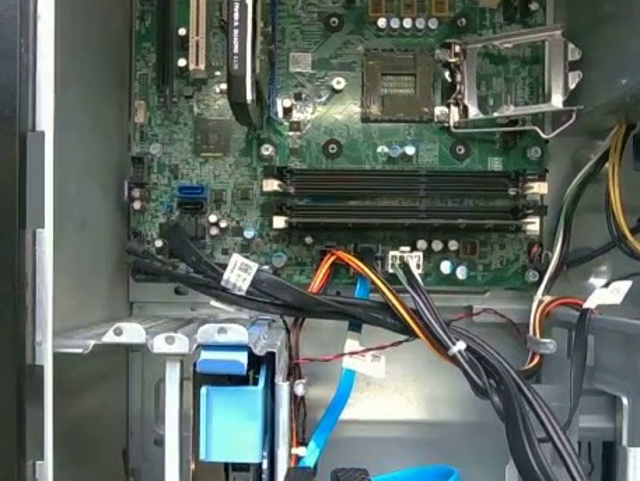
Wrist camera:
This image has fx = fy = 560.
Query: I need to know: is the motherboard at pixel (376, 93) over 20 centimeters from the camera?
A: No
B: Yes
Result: B: Yes
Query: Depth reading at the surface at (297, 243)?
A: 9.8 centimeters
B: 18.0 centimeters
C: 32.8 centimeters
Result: C: 32.8 centimeters
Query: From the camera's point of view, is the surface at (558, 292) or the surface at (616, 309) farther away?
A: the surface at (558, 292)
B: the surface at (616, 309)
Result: A: the surface at (558, 292)
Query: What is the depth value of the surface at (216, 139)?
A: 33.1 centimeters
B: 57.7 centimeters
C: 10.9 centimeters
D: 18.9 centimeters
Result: A: 33.1 centimeters
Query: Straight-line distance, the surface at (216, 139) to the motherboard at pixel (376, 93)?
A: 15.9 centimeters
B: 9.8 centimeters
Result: B: 9.8 centimeters
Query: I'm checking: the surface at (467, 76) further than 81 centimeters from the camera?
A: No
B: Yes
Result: A: No
